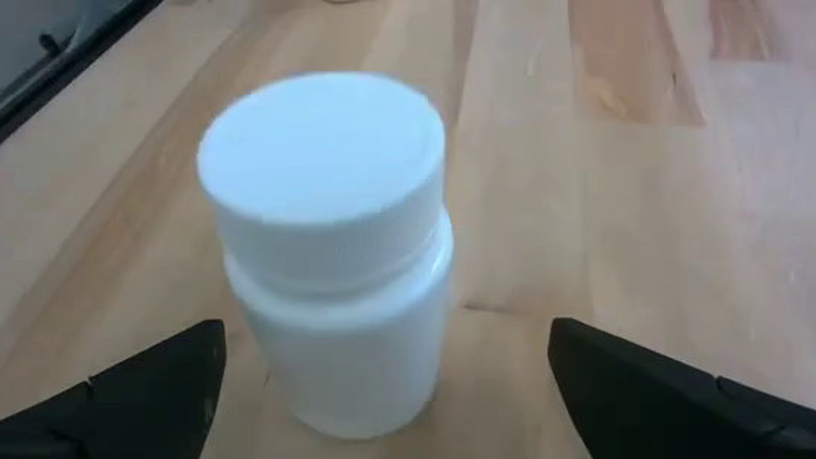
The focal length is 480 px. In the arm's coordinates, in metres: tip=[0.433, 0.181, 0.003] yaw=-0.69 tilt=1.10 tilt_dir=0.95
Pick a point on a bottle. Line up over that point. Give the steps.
Bottle: at (328, 251)
Going straight down, the gripper lands at: (401, 343)
Offset right in the image ≈ -0.007 m
Offset up in the image ≈ -0.017 m, after correcting for the viewing angle (in raw pixels, the point is above the landing spot)
Image right, in the arm's axes = (cos(yaw), sin(yaw)) = (cos(-0.69), sin(-0.69)) = (0.771, -0.637)
Image up, in the arm's axes = (-sin(yaw), cos(yaw)) = (0.637, 0.771)
Move = offset right · image right + offset up · image up = -0.007 · (0.771, -0.637) + (-0.017) · (0.637, 0.771) = (-0.016, -0.009) m
Target = tip + move = (0.433, 0.181) + (-0.016, -0.009) = (0.417, 0.172) m
Distance to move = √((-0.016)² + (-0.009)²) = 0.018 m
Already lined up (within 0.02 m)? 0.018 < 0.02, so yes
